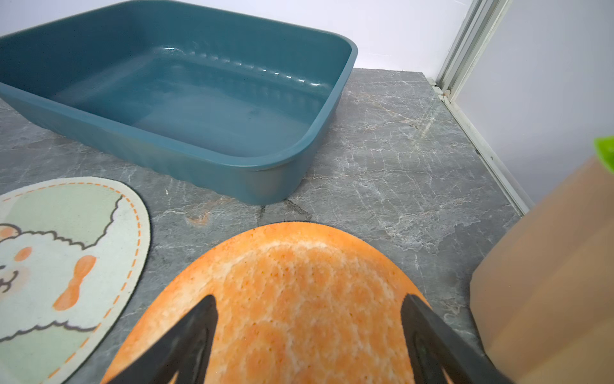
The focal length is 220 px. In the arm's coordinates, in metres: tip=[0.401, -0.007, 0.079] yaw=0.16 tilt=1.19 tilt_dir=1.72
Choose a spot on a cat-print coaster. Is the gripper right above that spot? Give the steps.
Cat-print coaster: at (75, 224)
Going straight down, the gripper lands at: (305, 337)
Error right in the picture ≈ -0.198 m
Error up in the picture ≈ 0.073 m
Picture right, in the arm's axes = (cos(yaw), sin(yaw)) = (cos(0.16), sin(0.16)) = (0.987, 0.159)
Picture up, in the arm's axes = (-sin(yaw), cos(yaw)) = (-0.159, 0.987)
Move = error right × picture right + error up × picture up = -0.198 × (0.987, 0.159) + 0.073 × (-0.159, 0.987) = (-0.207, 0.041) m
New position = tip + move = (0.401, -0.007) + (-0.207, 0.041) = (0.194, 0.034) m
Length of the move = √((-0.207)² + 0.041²) = 0.211 m
Lined up (within 0.02 m)? 0.211 ≥ 0.02, so no
